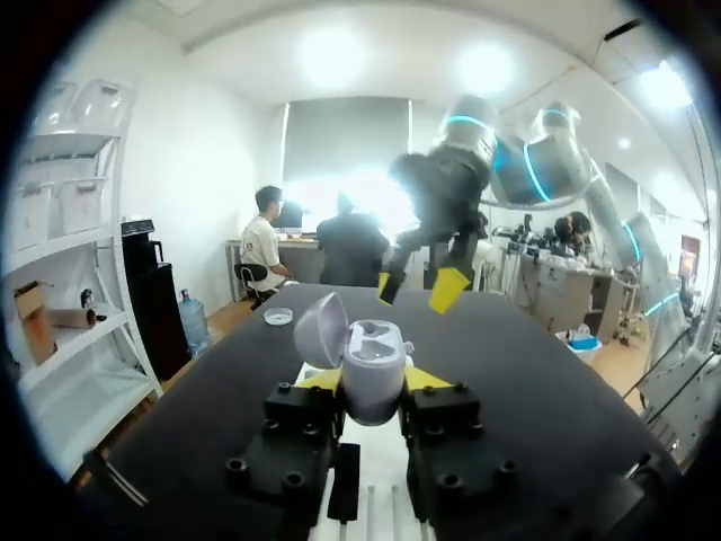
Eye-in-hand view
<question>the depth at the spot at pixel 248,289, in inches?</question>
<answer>The depth is 65 inches.</answer>
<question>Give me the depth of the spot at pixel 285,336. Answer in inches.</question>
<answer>Roughly 16 inches.</answer>
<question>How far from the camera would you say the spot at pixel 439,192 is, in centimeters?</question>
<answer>It's 23 centimeters away.</answer>
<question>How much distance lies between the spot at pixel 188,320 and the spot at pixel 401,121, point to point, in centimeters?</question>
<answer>approx 294 centimeters</answer>
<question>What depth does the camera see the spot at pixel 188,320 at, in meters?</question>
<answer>About 1.29 meters.</answer>
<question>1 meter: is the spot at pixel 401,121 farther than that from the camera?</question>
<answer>yep</answer>
